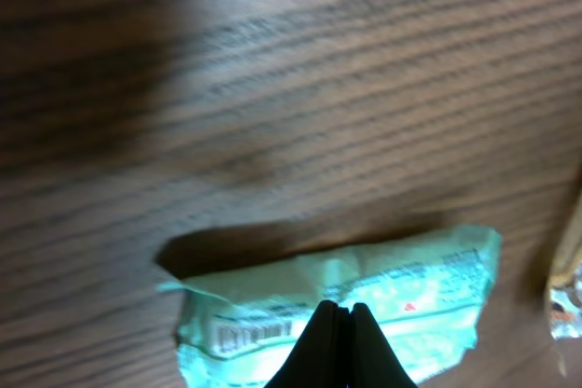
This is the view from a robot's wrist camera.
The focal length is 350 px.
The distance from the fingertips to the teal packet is four centimetres.
